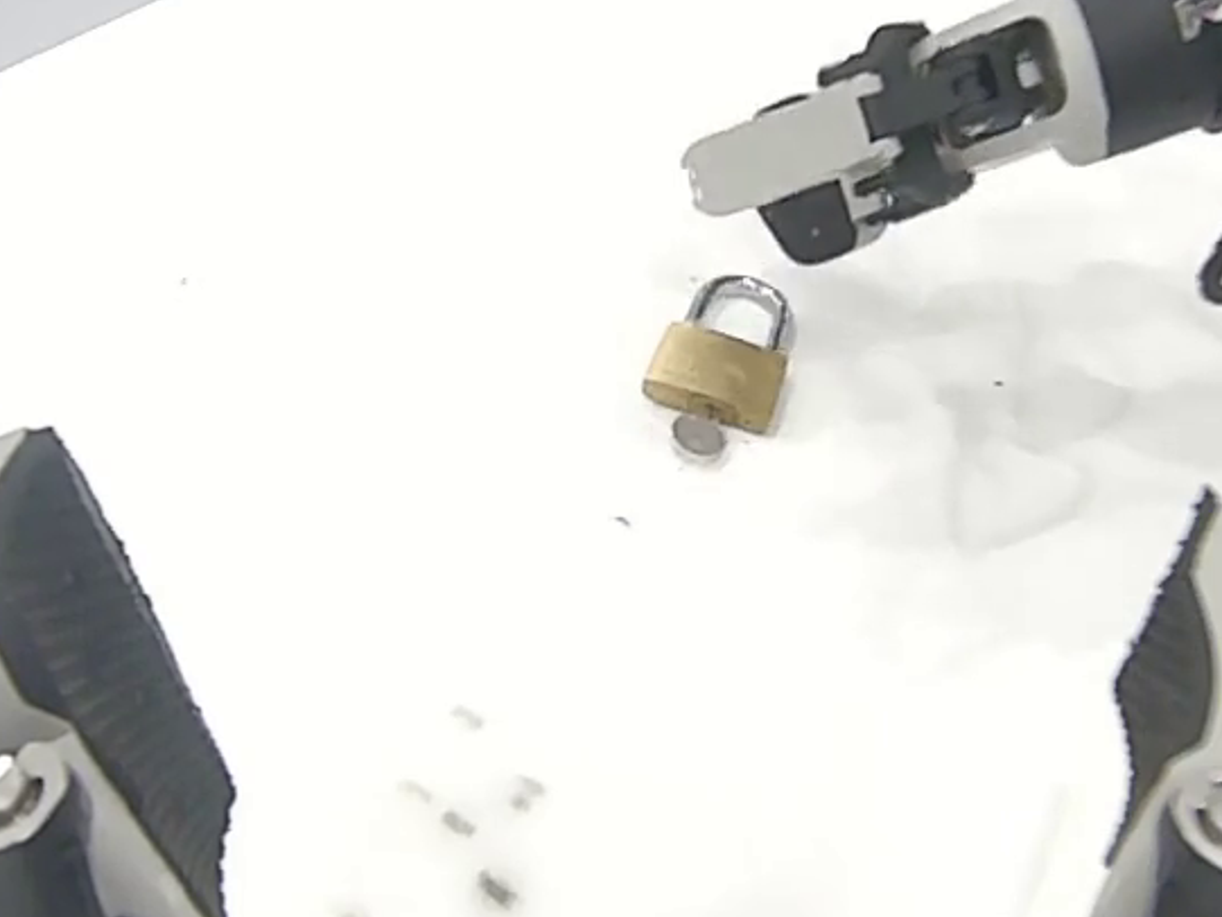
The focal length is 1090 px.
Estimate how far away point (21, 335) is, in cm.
35.4
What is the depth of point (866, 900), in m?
0.262
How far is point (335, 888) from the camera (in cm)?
24.6
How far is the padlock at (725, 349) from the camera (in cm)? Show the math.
Physical size ~ 4.2 cm
Endpoints: (670, 326), (786, 376)
Apparent size = sqrt((786 - 670)**2 + (376 - 326)**2) = 126 px
Distance from the camera = focal length * physical size / apparent size = 1090 * 4.2 / 126 = 36.3 cm
